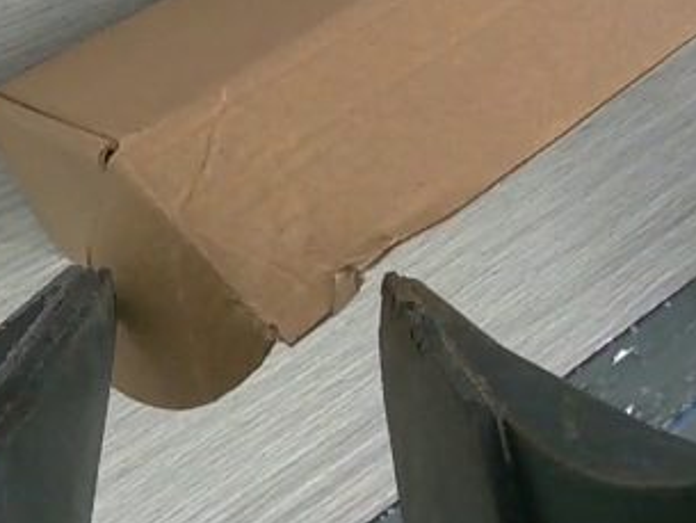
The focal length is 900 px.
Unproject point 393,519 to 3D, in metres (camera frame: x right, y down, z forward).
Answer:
(0.016, 0.094, 0.342)

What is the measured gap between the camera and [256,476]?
0.301 metres

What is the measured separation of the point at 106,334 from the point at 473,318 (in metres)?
0.222

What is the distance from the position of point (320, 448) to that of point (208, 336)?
0.590 feet

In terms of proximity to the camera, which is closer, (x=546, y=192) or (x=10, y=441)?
(x=10, y=441)

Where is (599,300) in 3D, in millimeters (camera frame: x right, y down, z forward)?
(102, 15, 382)

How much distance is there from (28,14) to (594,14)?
139mm

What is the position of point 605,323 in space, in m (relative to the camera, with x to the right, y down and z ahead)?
(0.106, 0.025, 0.388)

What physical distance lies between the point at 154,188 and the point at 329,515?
0.679 ft

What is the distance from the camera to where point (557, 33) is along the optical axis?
0.169 meters

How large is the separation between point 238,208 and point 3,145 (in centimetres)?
9.6

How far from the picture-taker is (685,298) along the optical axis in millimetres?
417

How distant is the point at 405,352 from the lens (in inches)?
4.86

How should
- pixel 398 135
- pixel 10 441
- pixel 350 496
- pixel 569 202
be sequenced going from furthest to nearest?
pixel 569 202 > pixel 350 496 > pixel 398 135 > pixel 10 441

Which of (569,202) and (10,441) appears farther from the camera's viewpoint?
(569,202)

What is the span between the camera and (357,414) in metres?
0.320

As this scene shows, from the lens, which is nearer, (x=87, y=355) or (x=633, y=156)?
(x=87, y=355)

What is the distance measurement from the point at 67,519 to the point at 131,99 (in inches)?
3.29

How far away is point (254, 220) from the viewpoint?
0.471ft

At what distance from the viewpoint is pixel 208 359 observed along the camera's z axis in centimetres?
14.4

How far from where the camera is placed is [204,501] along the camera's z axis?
291 millimetres

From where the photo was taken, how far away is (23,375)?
0.095 m

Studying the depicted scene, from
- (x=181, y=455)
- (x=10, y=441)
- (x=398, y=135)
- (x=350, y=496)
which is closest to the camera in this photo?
(x=10, y=441)
